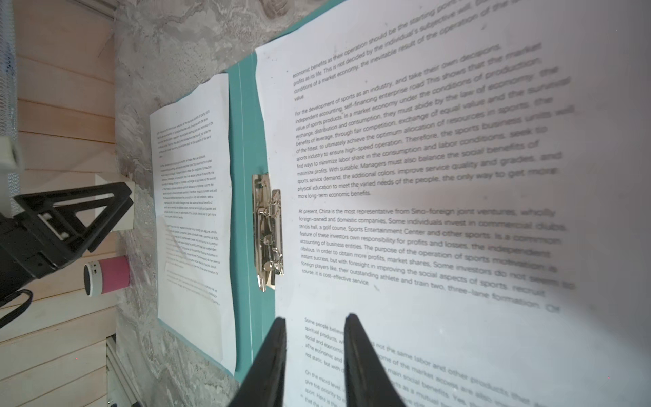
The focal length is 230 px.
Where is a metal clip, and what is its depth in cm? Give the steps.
Position in the image: (268, 221)
Edges: (265, 174), (269, 286)
Apparent size = sqrt((269 - 265)**2 + (286 - 174)**2) = 112 px
True size ~ 9.6 cm
Depth = focal length * true size / apparent size = 230 * 9.6 / 112 = 19.7 cm
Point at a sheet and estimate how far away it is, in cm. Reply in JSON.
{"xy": [191, 157], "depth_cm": 28.8}
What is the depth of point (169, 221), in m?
0.33
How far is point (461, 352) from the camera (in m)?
0.12
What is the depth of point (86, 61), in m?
0.48
